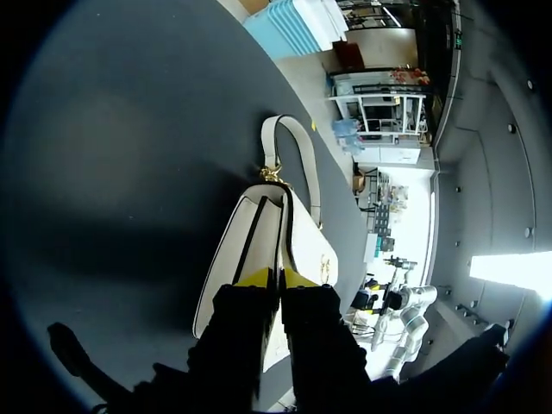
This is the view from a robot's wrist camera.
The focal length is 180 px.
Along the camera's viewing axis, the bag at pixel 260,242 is 0.12 meters out.
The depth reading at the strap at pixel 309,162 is 0.26 meters.
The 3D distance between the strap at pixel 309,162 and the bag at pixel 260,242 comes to 0.18 meters.
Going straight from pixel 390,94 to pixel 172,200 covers 3.63 meters.
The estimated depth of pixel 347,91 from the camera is 2.86 meters.
